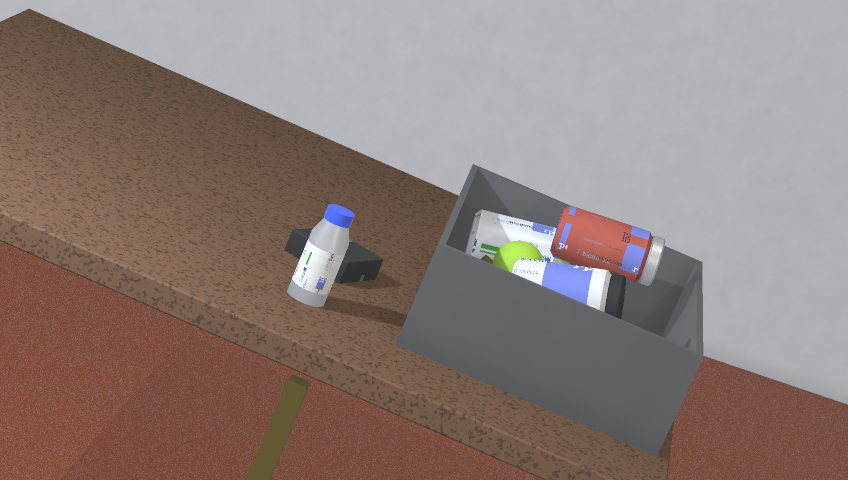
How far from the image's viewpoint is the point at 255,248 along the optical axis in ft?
8.655

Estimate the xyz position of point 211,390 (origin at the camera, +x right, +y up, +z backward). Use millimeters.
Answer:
(-432, -306, -4861)

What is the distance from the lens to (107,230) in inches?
98.23

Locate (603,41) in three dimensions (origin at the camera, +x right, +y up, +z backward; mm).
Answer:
(466, 515, -6200)

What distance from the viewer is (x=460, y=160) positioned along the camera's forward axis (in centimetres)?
625.1

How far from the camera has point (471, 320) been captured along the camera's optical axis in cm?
250.6

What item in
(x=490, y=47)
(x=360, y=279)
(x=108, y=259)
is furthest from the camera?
(x=490, y=47)

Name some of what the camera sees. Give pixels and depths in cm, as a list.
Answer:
- bottle (322,257): 251.3 cm

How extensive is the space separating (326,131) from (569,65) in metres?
0.654

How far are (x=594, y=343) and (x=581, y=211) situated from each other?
29.0 cm

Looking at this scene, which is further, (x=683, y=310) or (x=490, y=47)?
(x=490, y=47)

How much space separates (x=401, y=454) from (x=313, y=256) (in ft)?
8.109

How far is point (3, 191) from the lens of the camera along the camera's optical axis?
2.479 metres

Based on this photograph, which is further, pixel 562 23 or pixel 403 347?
pixel 562 23

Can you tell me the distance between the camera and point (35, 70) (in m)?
2.956

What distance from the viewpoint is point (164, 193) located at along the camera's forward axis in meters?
2.694

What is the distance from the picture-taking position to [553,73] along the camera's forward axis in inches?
244.44

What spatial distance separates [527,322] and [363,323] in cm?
17.8
